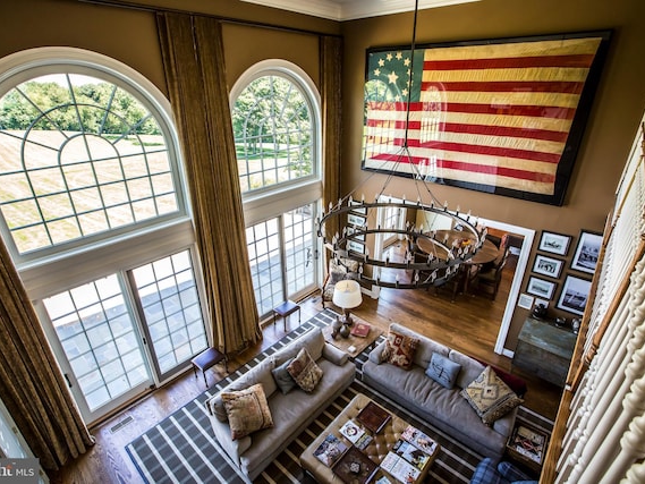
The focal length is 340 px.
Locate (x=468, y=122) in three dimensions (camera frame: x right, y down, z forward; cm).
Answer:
(214, -174, 504)

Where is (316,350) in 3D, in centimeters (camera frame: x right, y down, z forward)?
(-8, 162, 512)

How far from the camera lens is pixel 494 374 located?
14.5ft

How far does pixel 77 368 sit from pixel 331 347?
10.9 ft

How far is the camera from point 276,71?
17.8 feet

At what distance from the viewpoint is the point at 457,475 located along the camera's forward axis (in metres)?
4.01

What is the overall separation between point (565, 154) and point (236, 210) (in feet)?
14.7

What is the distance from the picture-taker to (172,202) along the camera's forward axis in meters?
4.71

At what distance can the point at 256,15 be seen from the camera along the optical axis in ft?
15.6

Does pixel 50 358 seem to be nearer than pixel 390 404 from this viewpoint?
Yes

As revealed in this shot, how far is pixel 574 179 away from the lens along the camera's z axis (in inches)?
176

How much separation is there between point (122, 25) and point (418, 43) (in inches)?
155

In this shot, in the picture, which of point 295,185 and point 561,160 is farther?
point 295,185

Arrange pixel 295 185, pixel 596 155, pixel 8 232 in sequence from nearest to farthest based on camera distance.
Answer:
1. pixel 8 232
2. pixel 596 155
3. pixel 295 185

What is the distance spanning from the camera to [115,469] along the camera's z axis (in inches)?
162

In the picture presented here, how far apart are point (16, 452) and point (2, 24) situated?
12.8 feet

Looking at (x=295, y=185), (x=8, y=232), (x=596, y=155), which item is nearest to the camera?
(x=8, y=232)

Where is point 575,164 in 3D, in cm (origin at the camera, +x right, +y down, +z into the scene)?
(324, -99, 442)

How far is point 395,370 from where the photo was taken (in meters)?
5.00

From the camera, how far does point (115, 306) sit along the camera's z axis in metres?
4.52

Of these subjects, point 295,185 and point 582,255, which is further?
point 295,185

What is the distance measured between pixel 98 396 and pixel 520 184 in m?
6.49

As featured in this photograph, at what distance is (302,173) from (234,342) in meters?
3.25
